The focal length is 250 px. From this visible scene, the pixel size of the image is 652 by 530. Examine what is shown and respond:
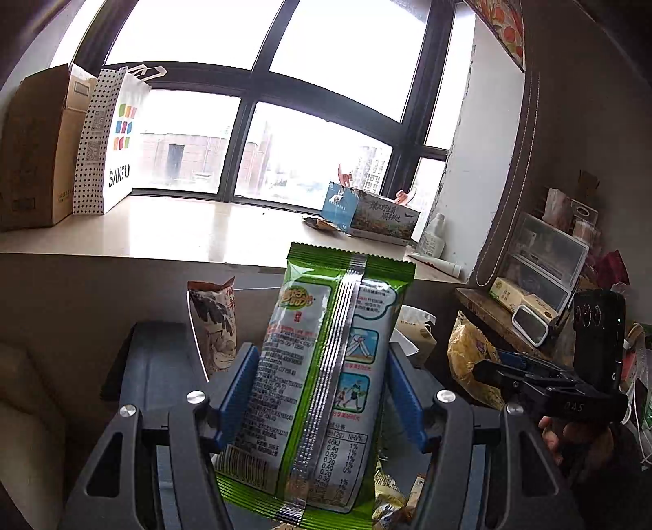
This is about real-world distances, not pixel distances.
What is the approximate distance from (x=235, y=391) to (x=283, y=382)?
24 millimetres

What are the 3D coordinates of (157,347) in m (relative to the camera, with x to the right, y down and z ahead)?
(-0.279, 0.110, 0.351)

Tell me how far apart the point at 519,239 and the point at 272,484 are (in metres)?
1.06

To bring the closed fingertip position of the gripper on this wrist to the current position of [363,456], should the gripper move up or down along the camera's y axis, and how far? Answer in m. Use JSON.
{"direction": "down", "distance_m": 0.034}

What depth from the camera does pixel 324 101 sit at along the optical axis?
2.598ft

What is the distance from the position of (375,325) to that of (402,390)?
0.116ft

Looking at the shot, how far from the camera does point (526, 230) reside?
2.318 ft

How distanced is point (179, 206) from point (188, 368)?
53.9cm

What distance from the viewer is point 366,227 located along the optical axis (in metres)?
0.86

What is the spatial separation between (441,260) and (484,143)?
18.86 inches

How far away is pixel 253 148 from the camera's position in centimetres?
82.7

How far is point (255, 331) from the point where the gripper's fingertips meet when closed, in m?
0.31

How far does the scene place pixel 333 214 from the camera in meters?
0.93

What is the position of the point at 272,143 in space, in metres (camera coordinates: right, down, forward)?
(-0.187, -0.536, 0.849)

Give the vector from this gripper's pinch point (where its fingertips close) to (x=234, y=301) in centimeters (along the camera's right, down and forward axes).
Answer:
(-12.4, -0.8, 21.2)

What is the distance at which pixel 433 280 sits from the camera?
2.187 feet

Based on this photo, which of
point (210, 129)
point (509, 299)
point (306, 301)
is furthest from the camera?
point (210, 129)

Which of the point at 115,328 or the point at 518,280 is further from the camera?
the point at 518,280

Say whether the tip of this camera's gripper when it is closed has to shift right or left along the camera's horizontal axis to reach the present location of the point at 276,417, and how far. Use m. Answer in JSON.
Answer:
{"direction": "left", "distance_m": 0.018}

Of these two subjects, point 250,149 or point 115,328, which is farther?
point 250,149

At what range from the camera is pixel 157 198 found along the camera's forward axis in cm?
68.8

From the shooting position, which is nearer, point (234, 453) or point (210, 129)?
point (234, 453)

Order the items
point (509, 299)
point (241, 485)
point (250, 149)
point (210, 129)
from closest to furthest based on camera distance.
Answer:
point (241, 485)
point (509, 299)
point (210, 129)
point (250, 149)

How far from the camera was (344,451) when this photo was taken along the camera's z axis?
0.269 ft

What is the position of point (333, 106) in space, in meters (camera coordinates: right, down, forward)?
(0.049, -0.695, 0.815)

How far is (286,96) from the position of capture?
2.414 feet

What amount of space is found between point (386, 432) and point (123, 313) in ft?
1.65
